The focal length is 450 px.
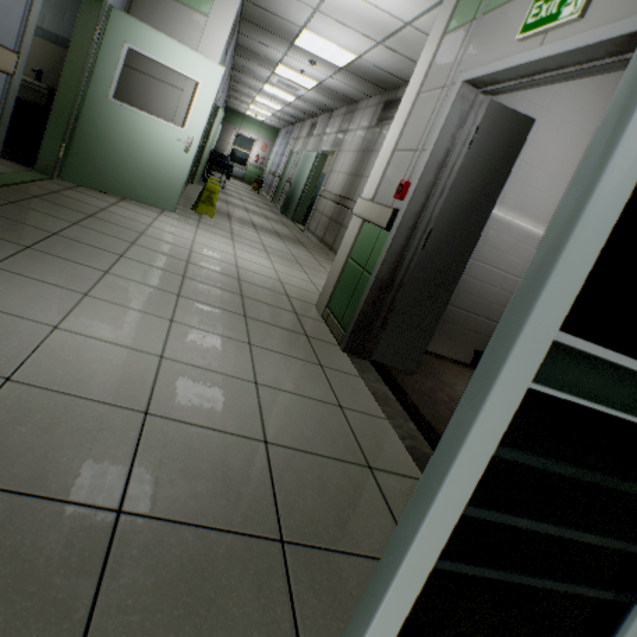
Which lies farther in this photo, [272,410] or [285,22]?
[285,22]

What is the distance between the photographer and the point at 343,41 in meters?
6.39

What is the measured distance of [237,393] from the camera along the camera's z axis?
221 centimetres

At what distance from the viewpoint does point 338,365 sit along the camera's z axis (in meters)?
3.13

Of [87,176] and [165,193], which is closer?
[87,176]

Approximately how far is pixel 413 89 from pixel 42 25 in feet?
15.5

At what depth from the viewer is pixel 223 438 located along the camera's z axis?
1835mm

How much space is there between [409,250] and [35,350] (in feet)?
7.85

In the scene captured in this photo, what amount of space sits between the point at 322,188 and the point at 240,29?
12.4 feet

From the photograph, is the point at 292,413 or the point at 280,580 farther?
the point at 292,413

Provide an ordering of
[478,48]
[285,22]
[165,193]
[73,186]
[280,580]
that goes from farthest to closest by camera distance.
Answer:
[285,22] > [165,193] > [73,186] > [478,48] > [280,580]

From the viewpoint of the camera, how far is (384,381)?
322cm

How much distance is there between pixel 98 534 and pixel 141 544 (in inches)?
4.5

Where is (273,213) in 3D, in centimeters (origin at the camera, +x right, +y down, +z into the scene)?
(-129, -304, 1245)

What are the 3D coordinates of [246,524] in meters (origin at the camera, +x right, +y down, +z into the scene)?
(-0.23, 0.64, 1.48)

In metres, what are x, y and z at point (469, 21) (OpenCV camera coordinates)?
(1.12, -2.21, 3.12)

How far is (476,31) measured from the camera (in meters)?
2.98

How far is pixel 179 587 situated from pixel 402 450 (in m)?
1.41

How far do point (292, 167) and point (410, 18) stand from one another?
10819 millimetres

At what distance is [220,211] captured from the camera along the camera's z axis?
8379 mm

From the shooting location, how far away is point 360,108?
31.3 ft

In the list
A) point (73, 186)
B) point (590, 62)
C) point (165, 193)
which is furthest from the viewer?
point (165, 193)

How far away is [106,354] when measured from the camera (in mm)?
2033
